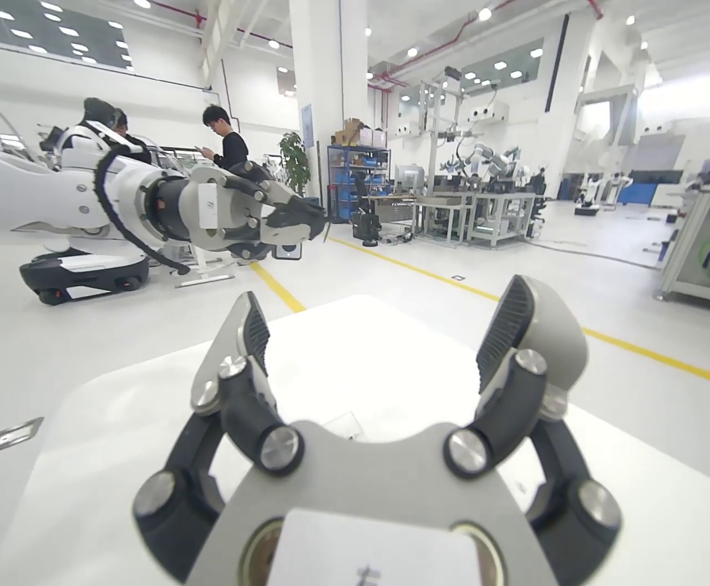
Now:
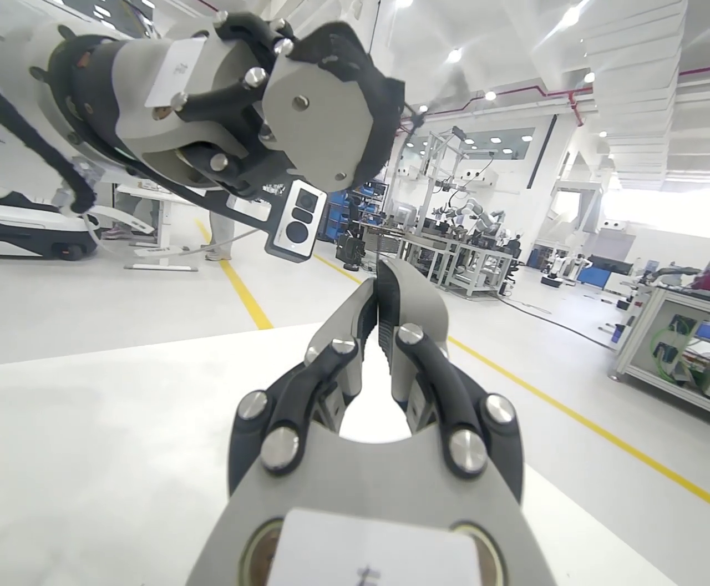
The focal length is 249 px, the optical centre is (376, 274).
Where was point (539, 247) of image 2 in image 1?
[569, 175]
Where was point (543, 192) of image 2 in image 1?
[565, 112]
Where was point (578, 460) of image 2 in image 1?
[618, 382]
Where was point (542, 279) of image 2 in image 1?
[576, 211]
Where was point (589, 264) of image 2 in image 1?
[629, 181]
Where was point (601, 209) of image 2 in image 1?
[638, 114]
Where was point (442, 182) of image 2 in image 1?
[445, 132]
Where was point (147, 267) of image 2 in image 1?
[192, 282]
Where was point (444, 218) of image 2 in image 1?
[455, 171]
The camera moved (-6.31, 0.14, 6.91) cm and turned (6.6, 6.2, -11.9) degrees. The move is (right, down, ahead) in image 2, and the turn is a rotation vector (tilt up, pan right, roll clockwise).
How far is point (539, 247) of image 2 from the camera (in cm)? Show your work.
Same point in image 1: (569, 175)
Lens distortion: small
With the camera's turn undone = (569, 175) rotated by (-6.6, -6.2, 11.9) degrees = (536, 247)
Disparity in x = 536 - 539 = -3 px, too small to triangulate
Depth by eye ~ 631.0 cm
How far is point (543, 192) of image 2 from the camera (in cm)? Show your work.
Same point in image 1: (565, 112)
Lens distortion: small
With the camera's turn undone = (565, 112) rotated by (-6.6, -6.2, 11.9) degrees = (539, 193)
Disparity in x = 539 - 543 = -4 px, too small to triangulate
Depth by eye ~ 568.6 cm
